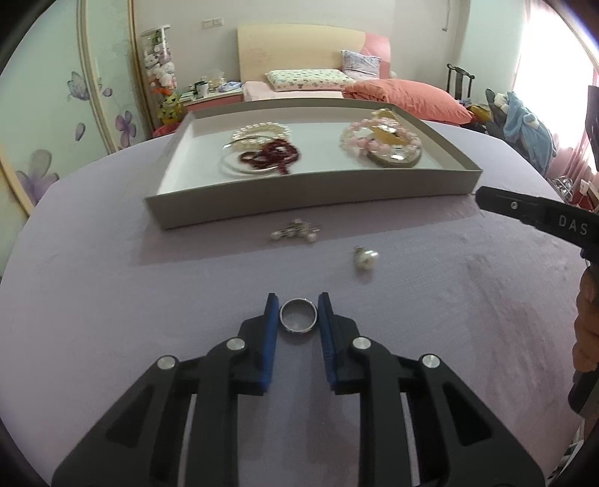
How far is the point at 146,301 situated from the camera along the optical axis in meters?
0.124

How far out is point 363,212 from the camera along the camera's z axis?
0.179 m

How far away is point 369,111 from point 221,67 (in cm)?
188.6

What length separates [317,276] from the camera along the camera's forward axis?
0.463 ft

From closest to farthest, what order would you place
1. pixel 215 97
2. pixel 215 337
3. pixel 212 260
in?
1. pixel 215 337
2. pixel 212 260
3. pixel 215 97

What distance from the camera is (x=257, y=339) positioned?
3.10 inches

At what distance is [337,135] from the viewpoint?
0.269 metres

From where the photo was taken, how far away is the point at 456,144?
312mm

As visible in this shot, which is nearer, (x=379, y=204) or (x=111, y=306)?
(x=111, y=306)

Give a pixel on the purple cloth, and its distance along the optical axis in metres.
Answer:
(112,300), 0.121 metres

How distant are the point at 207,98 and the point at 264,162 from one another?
1672mm

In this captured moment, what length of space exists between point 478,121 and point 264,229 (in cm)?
254.5

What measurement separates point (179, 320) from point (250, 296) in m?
0.047

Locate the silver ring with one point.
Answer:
[298, 314]

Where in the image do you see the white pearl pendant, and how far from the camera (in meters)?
(364,259), 0.141 meters

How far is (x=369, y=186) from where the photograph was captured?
0.563 feet

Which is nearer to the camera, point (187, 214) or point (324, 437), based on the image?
point (324, 437)

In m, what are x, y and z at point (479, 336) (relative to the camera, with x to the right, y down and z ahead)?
(0.123, 0.062, 0.110)

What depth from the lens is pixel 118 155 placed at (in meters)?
0.261

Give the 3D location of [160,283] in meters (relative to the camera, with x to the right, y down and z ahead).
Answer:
(-0.092, 0.026, 0.133)
